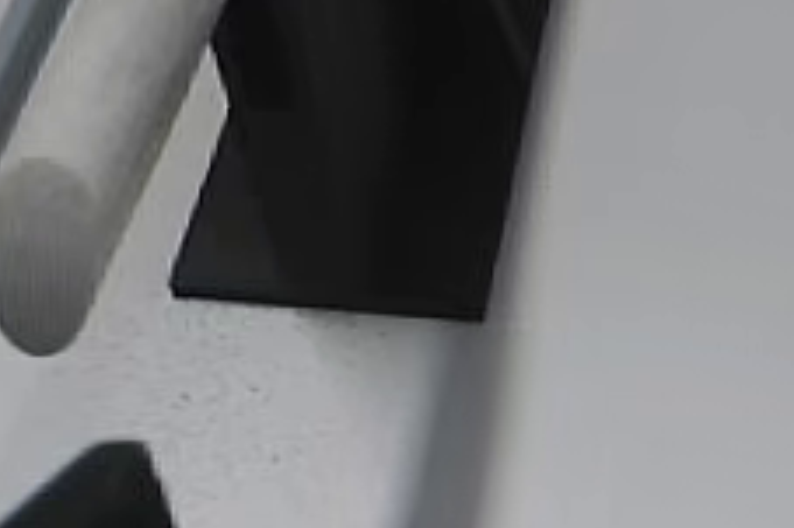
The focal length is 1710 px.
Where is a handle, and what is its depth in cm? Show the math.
Position in the image: (96, 120)
Edge pixels: (76, 14), (194, 67)
Apparent size = sqrt((194 - 76)**2 + (67 - 14)**2) = 129 px
Actual size ~ 2.1 cm
Depth = focal length * actual size / apparent size = 1710 * 2.1 / 129 = 27.8 cm
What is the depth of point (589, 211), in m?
0.432
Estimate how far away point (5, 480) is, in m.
0.387
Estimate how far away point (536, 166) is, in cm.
44.1
